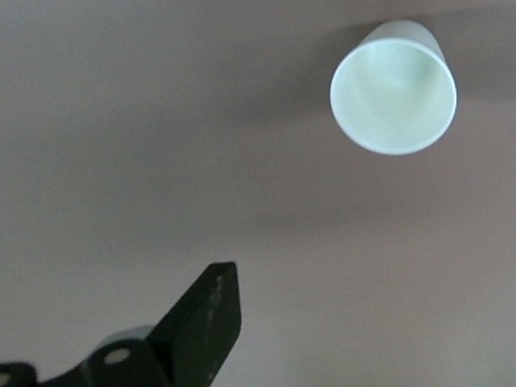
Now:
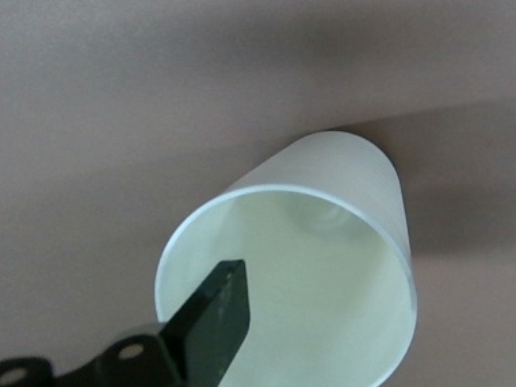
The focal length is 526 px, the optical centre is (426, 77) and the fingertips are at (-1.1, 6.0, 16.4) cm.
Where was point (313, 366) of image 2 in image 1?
[401, 132]
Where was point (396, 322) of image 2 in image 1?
[444, 109]
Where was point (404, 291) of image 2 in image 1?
[451, 89]
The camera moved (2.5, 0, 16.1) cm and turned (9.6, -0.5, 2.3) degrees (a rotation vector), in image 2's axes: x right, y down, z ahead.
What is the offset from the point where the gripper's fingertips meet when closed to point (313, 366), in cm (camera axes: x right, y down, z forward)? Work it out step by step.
Same point in image 1: (401, 132)
Lens distortion: small
With the camera's turn undone = (401, 132) rotated by (-9.6, 0.5, -2.3) degrees = (409, 224)
Shift in y = 224 - 366 = -142 px
Pixels from centre = 224 - 77 = 147 px
Depth = (focal length × move down - pixels from centre × move ahead) / shift = (526 × 0 - 147 × 16.1) / (-142) = (0 - 2366.7) / (-142) = -2366.7 / (-142) = 16.7 cm
Right of the camera = (x - centre x) × depth / focal length = (313 - 426) × 16.7 / 526 = -3.6 cm
Down from the camera = (y - centre y) × depth / focal length = (366 - 77) × 16.7 / 526 = 9.2 cm
Offset = (right, down, depth) - fingertips = (-3.6, 9.2, 16.7) - (-1.1, 6.0, 16.4) = (-2.5, 3.2, 0.3) cm
Would closing now pinch that exact spot? no
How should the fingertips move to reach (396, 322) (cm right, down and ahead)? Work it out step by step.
Same point in image 1: (444, 109)
Lens distortion: small
With the camera's turn undone = (444, 109) rotated by (-9.6, 0.5, -2.3) degrees = (452, 198)
Shift in y = 198 - 322 = -124 px
Pixels from centre = 198 - 77 = 121 px
Depth = (focal length × move down - pixels from centre × move ahead) / shift = (526 × 0 - 121 × 16.1) / (-124) = (0 - 1948.1) / (-124) = -1948.1 / (-124) = 15.7 cm
Right of the camera = (x - centre x) × depth / focal length = (396 - 426) × 15.7 / 526 = -0.9 cm
Down from the camera = (y - centre y) × depth / focal length = (322 - 77) × 15.7 / 526 = 7.3 cm
Offset = (right, down, depth) - fingertips = (-0.9, 7.3, 15.7) - (-1.1, 6.0, 16.4) = (0.2, 1.3, -0.7) cm
Would closing now pinch that exact spot? maybe
